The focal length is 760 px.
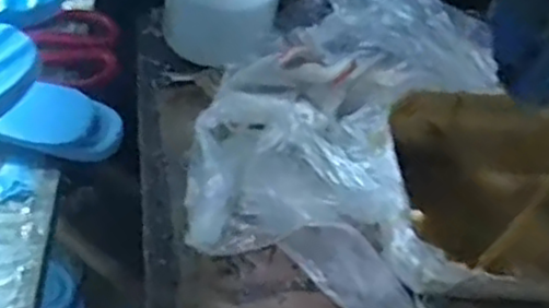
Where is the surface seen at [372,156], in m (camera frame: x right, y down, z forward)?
(0.059, 0.003, 0.491)

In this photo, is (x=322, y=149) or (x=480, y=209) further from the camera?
(x=480, y=209)

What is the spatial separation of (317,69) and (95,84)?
0.185m

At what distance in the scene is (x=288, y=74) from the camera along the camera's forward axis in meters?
0.555

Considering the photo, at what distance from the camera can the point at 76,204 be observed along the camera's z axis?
0.747m

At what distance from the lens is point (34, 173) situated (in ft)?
1.777

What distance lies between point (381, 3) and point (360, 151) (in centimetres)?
13.5

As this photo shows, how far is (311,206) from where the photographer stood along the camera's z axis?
0.481 m

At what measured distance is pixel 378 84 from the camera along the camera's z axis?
619 mm

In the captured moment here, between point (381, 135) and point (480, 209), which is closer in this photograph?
point (381, 135)

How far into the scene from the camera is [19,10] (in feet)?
1.119

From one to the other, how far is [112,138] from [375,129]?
0.628 ft

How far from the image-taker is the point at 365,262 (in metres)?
0.489

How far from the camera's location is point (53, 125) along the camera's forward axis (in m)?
0.557

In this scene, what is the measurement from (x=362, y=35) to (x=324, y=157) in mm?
129

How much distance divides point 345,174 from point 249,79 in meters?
0.127

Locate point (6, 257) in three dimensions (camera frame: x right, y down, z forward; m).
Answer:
(-0.179, 0.069, 0.489)

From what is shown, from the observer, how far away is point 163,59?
62.6cm

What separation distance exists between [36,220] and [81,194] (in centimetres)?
24.2

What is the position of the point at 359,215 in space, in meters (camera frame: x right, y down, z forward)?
(0.051, 0.039, 0.483)
